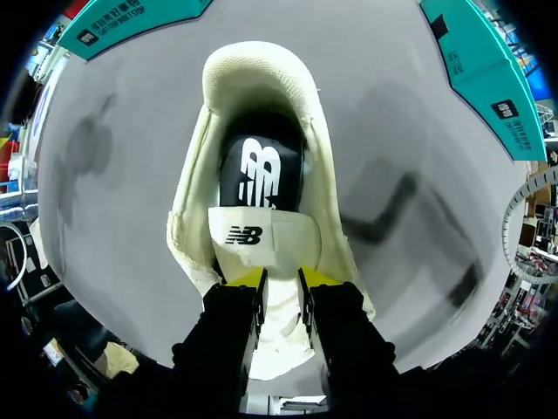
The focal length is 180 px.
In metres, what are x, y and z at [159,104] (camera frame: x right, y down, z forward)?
(-0.145, -0.114, 0.160)

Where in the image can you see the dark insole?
[262,170]

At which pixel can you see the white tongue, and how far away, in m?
[262, 236], 0.103 m

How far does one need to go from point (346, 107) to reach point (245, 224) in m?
0.15

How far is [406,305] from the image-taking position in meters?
0.19

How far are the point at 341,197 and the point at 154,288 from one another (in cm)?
25.6

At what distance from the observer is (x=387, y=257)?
17.9 cm

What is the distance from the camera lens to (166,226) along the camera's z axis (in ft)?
0.57

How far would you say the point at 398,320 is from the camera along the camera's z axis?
189mm

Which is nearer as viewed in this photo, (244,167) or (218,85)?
(218,85)

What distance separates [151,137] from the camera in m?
0.16

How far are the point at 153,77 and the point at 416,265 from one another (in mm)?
419

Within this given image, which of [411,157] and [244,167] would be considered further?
[411,157]

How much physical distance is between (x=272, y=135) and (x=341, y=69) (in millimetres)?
129

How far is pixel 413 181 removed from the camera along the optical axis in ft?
0.56

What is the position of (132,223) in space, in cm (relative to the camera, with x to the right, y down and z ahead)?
(-18.8, 2.9, 17.3)

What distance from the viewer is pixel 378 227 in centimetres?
17.6

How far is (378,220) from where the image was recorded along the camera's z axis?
0.576ft
